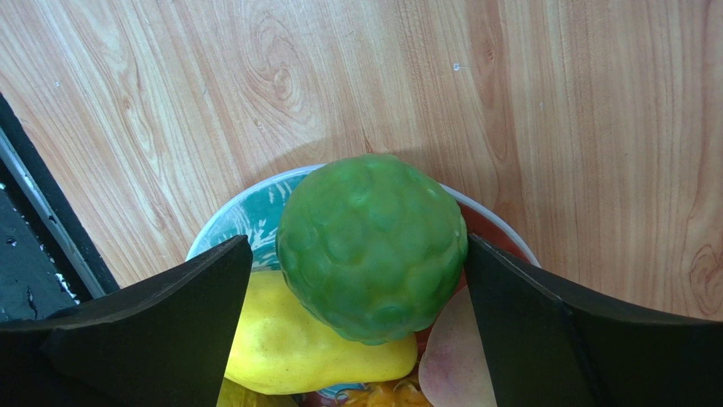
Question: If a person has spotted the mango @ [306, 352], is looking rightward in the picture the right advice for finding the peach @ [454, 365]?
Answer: yes

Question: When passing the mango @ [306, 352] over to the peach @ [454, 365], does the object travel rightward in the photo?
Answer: yes

